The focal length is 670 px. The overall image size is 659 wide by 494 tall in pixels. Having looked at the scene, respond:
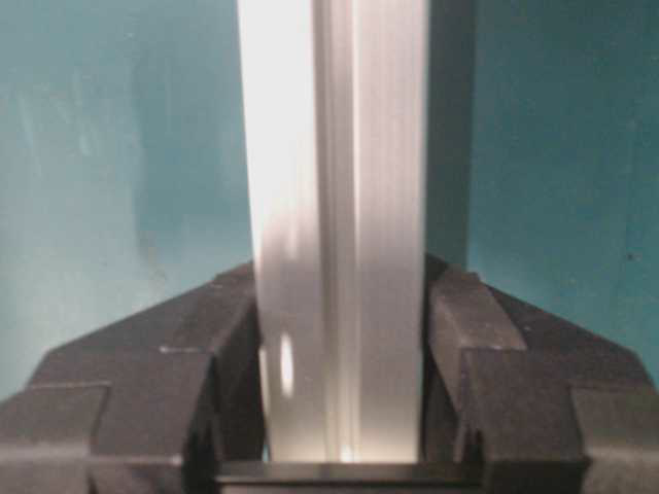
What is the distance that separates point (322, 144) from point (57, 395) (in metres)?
0.06

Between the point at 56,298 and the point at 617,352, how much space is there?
134mm

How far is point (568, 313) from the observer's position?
176mm

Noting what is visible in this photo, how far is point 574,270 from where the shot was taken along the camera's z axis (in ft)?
0.56

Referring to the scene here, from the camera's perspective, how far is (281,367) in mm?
120

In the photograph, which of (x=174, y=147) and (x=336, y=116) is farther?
(x=174, y=147)

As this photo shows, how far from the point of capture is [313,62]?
0.348 feet

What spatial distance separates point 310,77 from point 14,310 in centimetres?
10.9

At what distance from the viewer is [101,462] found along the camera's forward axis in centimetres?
7.0

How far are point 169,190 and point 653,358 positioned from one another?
13.6cm

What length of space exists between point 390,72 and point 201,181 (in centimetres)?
6.9

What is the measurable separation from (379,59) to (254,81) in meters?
0.02

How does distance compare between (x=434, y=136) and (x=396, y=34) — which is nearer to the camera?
(x=396, y=34)

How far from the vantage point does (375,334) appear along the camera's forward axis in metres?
0.12

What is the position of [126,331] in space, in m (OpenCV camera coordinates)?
(-0.029, 0.011, 0.098)

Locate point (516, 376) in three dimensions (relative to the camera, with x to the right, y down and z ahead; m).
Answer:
(0.024, 0.015, 0.085)

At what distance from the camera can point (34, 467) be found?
7.0 centimetres

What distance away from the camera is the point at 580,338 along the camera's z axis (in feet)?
0.31

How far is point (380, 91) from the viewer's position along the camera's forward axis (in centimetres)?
10.7

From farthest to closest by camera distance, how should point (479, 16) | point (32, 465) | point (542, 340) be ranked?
point (479, 16) → point (542, 340) → point (32, 465)

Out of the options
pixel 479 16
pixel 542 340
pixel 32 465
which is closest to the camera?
pixel 32 465

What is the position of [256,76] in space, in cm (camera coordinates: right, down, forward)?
(-1.1, -2.9, 10.6)

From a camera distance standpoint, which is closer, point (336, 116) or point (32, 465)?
point (32, 465)
